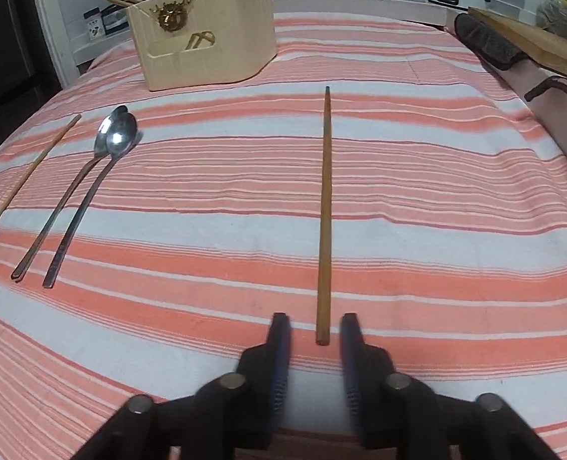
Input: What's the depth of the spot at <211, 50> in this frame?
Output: 29.6 centimetres
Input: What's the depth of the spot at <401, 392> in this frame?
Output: 6.8 centimetres
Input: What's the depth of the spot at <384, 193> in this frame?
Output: 17.3 centimetres
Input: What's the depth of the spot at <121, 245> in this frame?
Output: 17.4 centimetres
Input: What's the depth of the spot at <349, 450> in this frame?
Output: 9.0 centimetres
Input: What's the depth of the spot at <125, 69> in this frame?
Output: 47.8 centimetres
